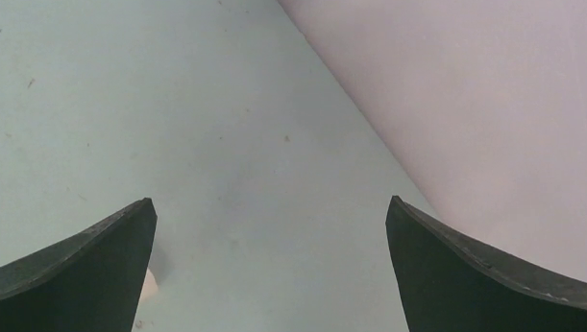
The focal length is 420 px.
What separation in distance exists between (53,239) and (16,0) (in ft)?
0.46

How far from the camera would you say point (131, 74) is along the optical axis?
0.26 metres

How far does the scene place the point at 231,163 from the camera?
0.911ft

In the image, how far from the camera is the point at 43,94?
0.22 meters

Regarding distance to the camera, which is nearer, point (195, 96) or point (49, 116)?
point (49, 116)

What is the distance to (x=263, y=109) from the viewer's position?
0.31 metres

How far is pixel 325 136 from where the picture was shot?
0.34 m

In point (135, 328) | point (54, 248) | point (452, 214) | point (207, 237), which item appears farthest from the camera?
point (452, 214)

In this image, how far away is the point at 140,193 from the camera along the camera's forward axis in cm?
23.7

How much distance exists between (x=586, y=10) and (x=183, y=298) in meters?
0.28

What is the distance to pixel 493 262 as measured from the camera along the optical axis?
0.300 feet

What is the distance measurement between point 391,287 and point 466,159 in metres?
0.12

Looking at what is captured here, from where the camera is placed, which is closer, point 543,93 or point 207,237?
point 207,237

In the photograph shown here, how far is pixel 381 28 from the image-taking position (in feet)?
1.05

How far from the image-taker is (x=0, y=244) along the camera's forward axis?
0.19 metres

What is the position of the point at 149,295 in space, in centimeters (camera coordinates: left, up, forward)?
(7.3, -6.5, 20.6)

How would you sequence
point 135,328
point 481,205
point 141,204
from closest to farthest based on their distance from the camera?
point 141,204, point 135,328, point 481,205

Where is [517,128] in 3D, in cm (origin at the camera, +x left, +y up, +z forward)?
(-16.0, 2.7, 30.3)

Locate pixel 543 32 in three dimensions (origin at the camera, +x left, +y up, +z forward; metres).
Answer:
(-0.153, 0.082, 0.259)

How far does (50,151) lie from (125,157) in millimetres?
39

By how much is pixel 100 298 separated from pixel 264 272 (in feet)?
0.57

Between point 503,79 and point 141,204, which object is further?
point 503,79

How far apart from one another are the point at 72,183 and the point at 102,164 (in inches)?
0.76
